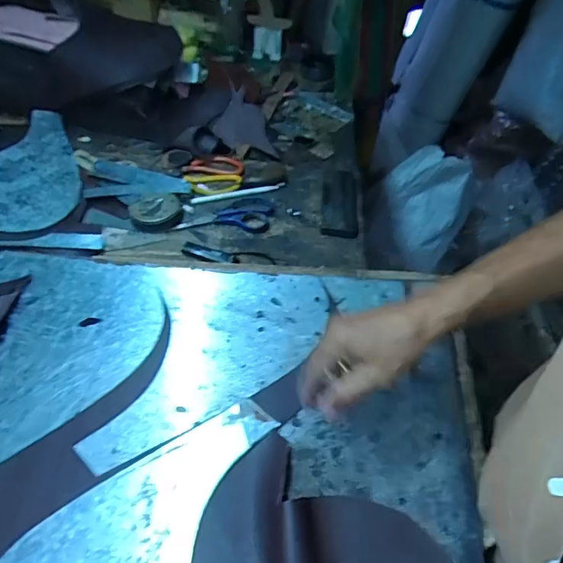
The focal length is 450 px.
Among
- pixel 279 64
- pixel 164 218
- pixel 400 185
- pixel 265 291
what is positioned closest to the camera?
pixel 265 291

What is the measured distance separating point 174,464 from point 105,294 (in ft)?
0.805

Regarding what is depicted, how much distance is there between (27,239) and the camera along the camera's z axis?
2.087 ft

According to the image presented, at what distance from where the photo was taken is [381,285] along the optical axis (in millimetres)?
588

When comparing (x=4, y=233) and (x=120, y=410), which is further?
(x=4, y=233)

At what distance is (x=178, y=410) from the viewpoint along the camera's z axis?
493mm

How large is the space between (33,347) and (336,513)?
39.2 cm

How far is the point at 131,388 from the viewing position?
515mm

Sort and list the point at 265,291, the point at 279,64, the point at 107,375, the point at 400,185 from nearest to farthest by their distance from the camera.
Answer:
the point at 107,375 → the point at 265,291 → the point at 279,64 → the point at 400,185

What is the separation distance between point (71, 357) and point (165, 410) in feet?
0.451

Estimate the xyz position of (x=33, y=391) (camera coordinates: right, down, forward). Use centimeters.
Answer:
(-27.7, 12.3, 50.9)

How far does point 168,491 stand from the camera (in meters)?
0.441

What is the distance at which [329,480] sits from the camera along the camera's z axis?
453 millimetres

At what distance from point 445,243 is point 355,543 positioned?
1036mm

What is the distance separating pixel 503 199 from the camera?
5.226 feet

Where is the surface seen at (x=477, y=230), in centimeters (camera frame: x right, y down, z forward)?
(70.1, -18.4, 162.3)

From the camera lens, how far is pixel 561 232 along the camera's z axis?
393 mm

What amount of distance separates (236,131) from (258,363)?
0.484 metres

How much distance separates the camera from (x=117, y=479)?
446mm

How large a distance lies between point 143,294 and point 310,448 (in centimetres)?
28.9

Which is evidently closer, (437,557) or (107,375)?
(437,557)

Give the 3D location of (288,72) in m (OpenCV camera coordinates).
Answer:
(0.016, -0.465, 1.011)

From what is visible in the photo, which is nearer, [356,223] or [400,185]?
[356,223]
